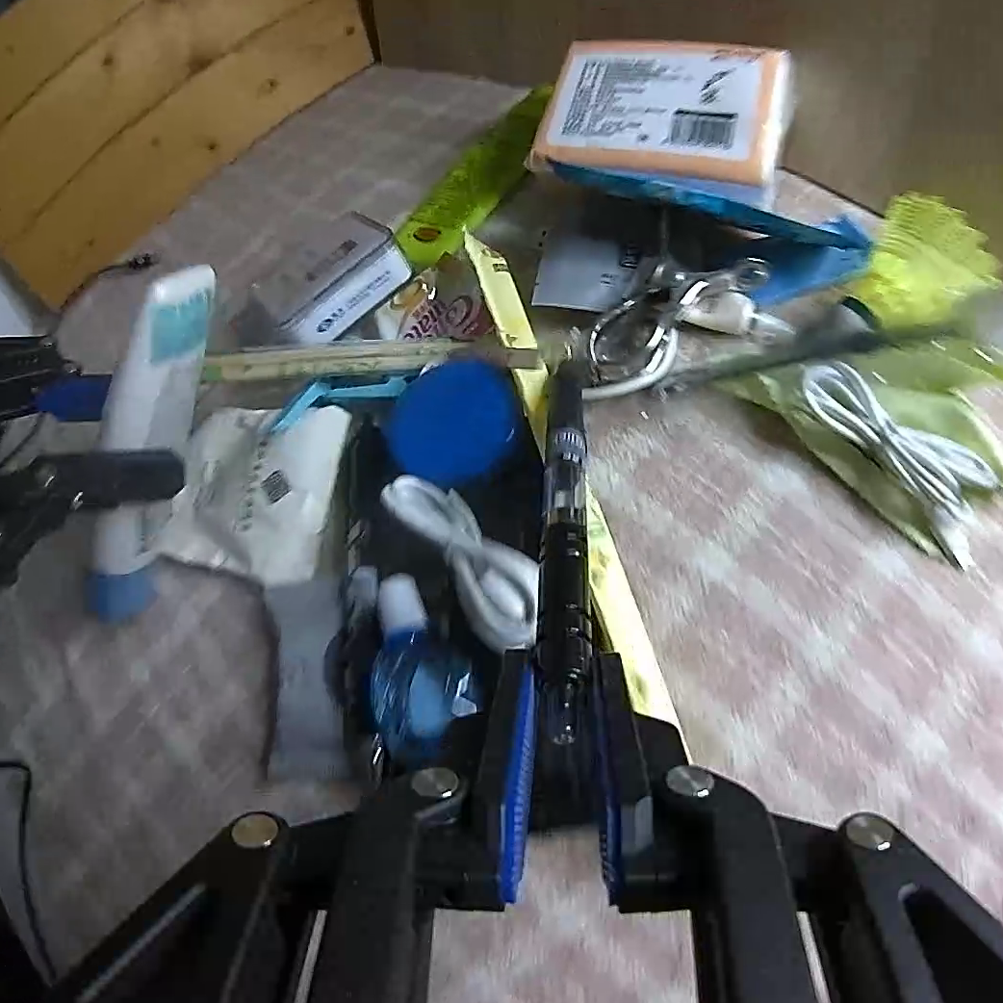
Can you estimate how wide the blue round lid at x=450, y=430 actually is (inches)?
1.9 inches
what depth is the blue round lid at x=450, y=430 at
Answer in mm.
202 millimeters
